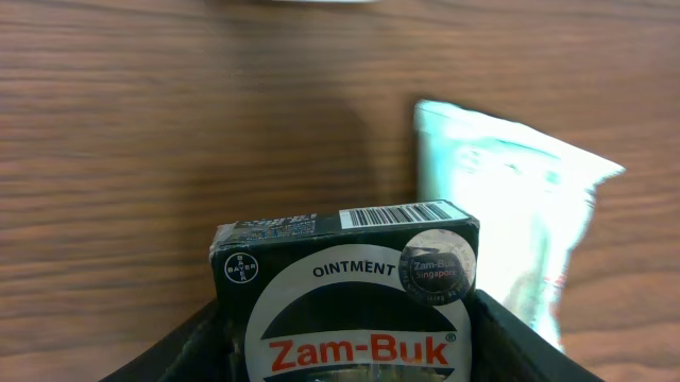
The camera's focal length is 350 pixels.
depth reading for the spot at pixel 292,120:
14.7 cm
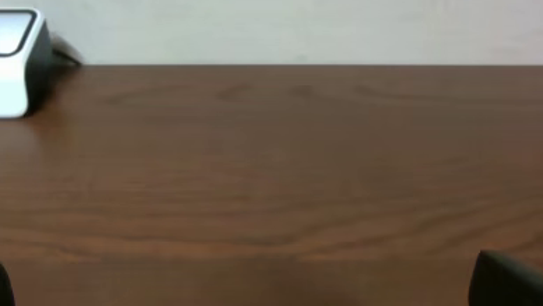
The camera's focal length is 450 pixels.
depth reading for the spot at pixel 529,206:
38.9 cm
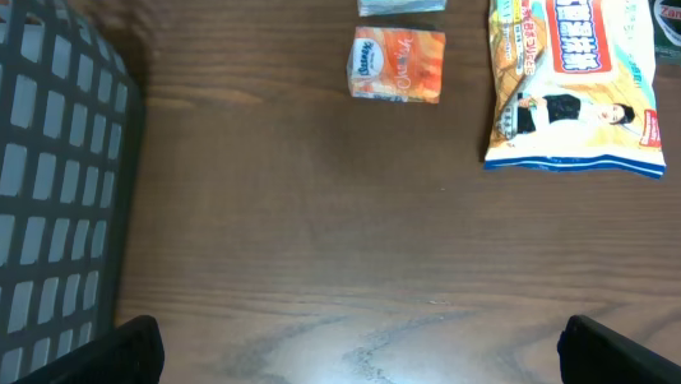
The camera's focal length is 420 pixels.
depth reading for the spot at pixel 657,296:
31.1 cm
